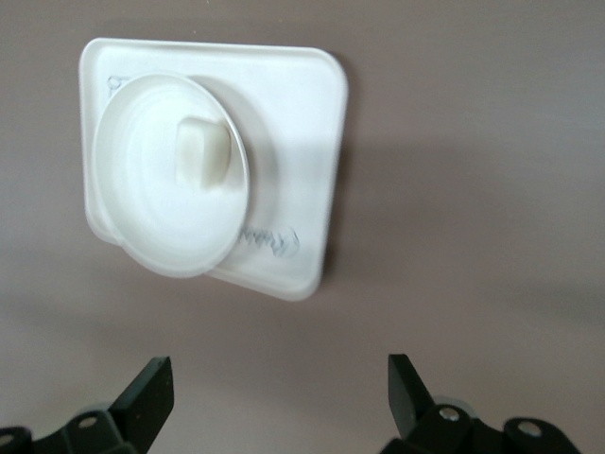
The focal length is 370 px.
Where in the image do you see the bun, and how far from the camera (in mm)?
(201, 152), 350 mm

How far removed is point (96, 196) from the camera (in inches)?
17.39

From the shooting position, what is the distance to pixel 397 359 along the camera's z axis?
5.51 inches

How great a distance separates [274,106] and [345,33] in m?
0.083

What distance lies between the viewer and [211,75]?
0.344 metres

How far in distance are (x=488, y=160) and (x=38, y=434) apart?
31.83 inches

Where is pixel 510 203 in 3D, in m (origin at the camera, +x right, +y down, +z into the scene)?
(0.154, -0.018, 0.272)

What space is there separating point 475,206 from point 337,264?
12.7cm

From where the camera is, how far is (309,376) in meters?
0.378

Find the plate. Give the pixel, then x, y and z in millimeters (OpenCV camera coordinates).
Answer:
(142, 189), at (-182, -44, 408)

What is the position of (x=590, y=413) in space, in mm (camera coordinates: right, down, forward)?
(220, 143, 280)

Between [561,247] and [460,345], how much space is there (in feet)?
0.366

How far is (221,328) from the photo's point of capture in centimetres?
41.2

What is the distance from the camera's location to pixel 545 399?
0.291 meters

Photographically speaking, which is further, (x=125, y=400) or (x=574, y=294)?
(x=574, y=294)

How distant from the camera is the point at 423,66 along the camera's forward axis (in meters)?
0.275

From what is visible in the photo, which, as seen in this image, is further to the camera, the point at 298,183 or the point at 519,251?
the point at 298,183

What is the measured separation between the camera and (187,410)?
46.5 cm

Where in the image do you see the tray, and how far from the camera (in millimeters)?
[302, 123], 318 millimeters
